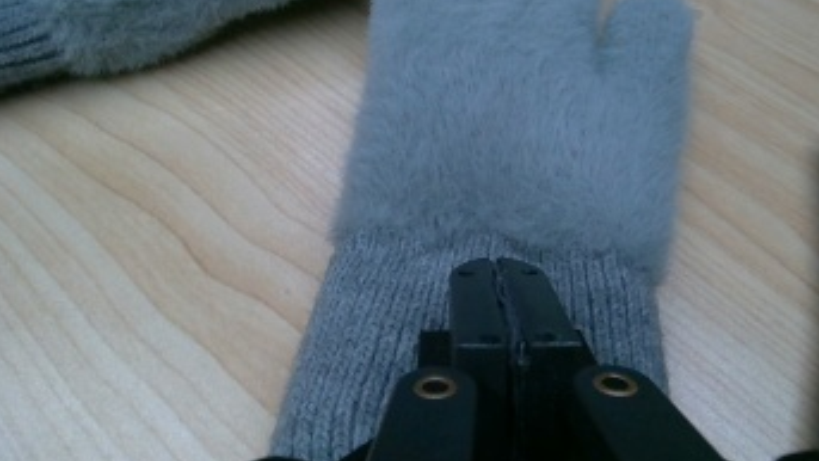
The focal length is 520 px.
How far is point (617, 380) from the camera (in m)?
0.071
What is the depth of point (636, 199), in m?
0.139
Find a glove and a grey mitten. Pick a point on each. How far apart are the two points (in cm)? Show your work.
Glove: pixel (32, 29), depth ≈ 15.6 cm
Grey mitten: pixel (521, 134), depth ≈ 15.2 cm
Gap across the image ≈ 15.1 cm
Depth gap = 15.6 − 15.2 = 0.4 cm
Distance = √(gap across the image² + depth gap²) = √(15.1² + 0.4²) = 15.1 cm
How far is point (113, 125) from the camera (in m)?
0.169
